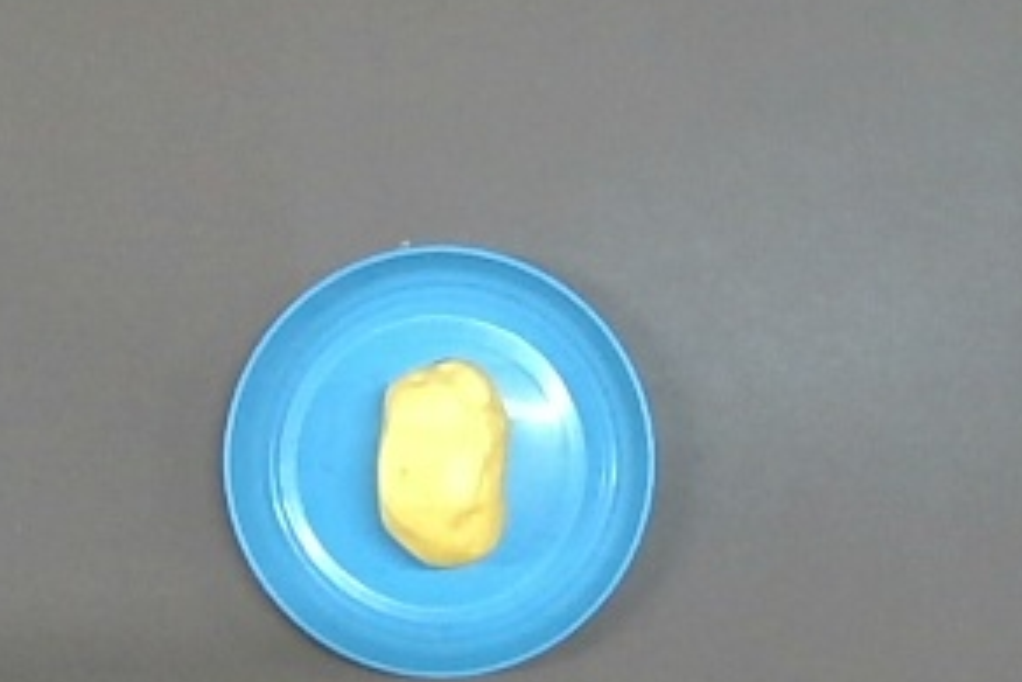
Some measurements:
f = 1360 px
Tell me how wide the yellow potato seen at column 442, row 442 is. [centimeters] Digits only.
5.5
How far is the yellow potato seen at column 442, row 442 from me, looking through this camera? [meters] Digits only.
0.587
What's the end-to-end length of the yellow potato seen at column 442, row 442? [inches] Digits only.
3.5
